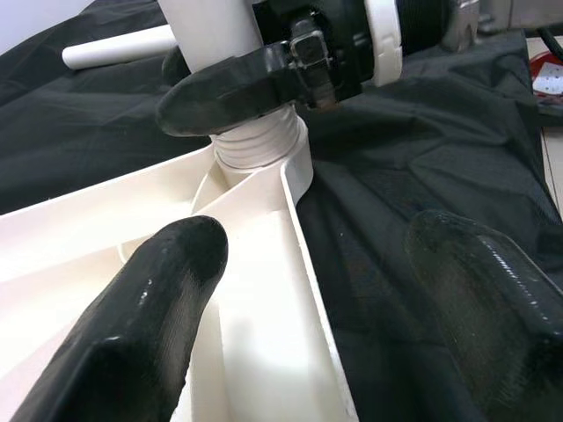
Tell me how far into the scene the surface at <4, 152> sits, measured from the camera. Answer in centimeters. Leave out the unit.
28.6
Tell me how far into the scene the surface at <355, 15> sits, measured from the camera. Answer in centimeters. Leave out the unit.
13.6
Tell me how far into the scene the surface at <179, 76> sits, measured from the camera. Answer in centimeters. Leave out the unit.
16.8
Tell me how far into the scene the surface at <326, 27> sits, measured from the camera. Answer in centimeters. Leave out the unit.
13.9
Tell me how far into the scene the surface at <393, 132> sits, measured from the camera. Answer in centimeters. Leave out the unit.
21.4
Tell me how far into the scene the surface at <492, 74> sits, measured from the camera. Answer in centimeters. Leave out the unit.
23.0
